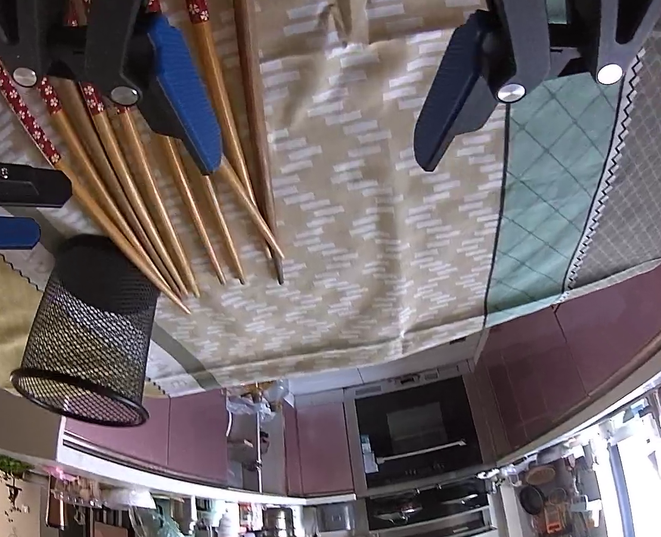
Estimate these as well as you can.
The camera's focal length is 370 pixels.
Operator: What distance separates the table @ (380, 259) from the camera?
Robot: approx. 9.5 inches
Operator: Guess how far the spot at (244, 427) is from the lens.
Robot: approx. 65.4 inches
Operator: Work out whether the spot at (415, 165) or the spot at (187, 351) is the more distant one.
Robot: the spot at (187, 351)
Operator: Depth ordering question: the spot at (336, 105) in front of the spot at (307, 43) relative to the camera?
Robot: nope
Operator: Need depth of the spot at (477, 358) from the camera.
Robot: approx. 87.6 inches
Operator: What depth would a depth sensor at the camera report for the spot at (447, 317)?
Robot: approx. 12.2 inches
